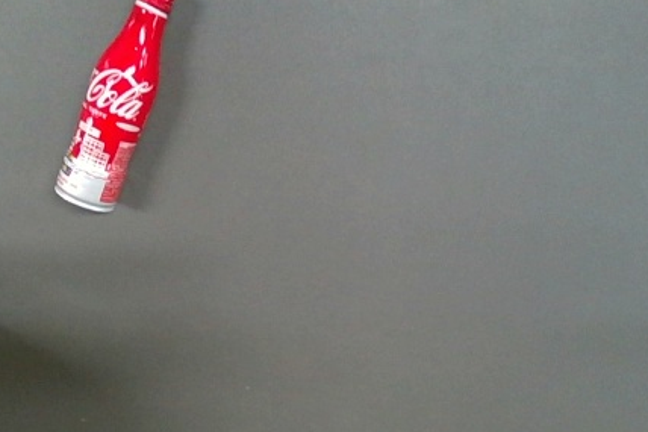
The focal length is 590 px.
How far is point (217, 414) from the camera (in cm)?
60.4
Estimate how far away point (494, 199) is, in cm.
52.8
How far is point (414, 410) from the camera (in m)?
0.60
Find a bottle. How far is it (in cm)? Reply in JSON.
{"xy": [123, 85], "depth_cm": 45.0}
